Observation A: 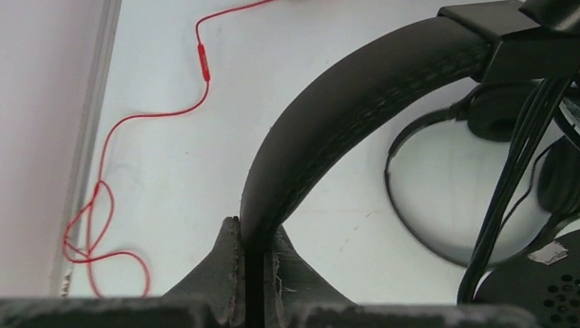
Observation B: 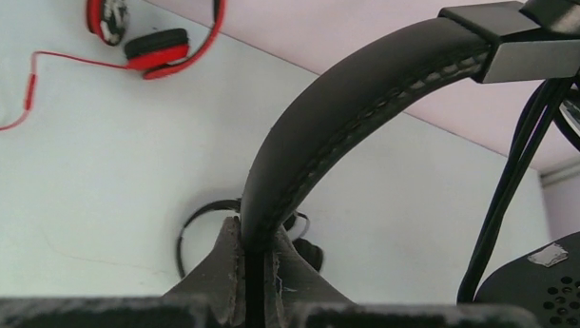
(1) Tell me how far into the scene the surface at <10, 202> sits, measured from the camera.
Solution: 43.1 centimetres
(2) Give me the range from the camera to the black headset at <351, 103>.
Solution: 9.5 centimetres
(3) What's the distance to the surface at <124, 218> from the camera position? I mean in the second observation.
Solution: 48.2 centimetres
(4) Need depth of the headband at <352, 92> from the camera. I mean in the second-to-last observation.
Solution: 9.6 centimetres
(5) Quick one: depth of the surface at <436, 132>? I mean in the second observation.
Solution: 81.4 centimetres
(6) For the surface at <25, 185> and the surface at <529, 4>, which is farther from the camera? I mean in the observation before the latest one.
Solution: the surface at <25, 185>
